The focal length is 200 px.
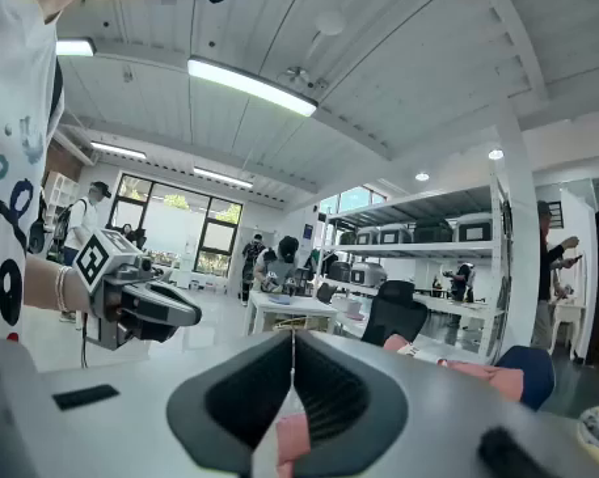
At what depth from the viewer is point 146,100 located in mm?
2009

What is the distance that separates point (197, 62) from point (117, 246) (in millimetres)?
1808

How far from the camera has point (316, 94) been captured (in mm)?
1862

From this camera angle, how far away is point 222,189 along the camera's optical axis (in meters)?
5.449

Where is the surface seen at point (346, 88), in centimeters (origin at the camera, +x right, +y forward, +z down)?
(49.0, 170.7, -153.5)

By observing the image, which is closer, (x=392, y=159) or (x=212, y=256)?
(x=392, y=159)

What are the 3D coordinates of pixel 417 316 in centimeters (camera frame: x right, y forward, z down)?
(80.5, 119.9, 52.8)

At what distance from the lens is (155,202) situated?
187.37 inches

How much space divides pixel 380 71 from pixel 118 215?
259.55 inches

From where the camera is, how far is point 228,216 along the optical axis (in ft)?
18.217

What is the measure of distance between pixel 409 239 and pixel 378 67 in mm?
1607

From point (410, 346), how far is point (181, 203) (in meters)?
5.933

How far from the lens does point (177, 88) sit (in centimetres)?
186.0

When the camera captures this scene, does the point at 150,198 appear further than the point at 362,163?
Yes

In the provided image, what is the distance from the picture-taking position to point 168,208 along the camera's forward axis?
16.105ft

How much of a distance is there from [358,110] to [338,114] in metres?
0.244

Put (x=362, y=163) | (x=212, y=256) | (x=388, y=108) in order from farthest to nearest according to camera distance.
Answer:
1. (x=212, y=256)
2. (x=362, y=163)
3. (x=388, y=108)

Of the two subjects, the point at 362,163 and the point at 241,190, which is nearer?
the point at 362,163

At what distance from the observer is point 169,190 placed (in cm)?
492.0

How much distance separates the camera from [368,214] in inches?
87.94

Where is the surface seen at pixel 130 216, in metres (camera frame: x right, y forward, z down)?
(-4.731, 4.515, -0.610)

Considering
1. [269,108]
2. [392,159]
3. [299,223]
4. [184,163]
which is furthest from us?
[299,223]

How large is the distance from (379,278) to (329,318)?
70.6cm
